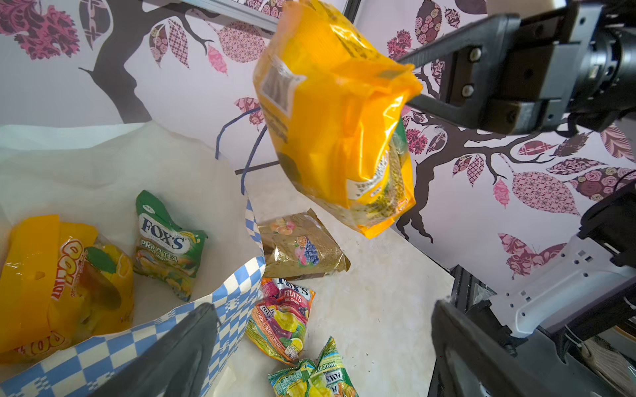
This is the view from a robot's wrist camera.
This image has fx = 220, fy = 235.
In photo terms, if a rope tied to the narrow green packet seen at (169, 250) is pulled rightwards, does the narrow green packet seen at (169, 250) move toward the centre or away from the centre?
Answer: Toward the centre
A crop window starts centred on the image; to move it farther from the narrow green packet seen at (169, 250), should it slide right or left?
Answer: Right
